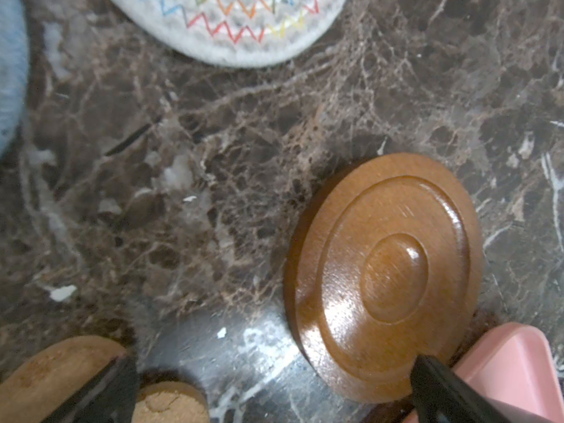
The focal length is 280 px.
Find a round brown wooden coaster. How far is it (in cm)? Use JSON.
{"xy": [383, 272], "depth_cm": 13.0}
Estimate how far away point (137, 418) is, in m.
0.096
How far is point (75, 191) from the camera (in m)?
0.091
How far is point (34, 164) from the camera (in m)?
0.086
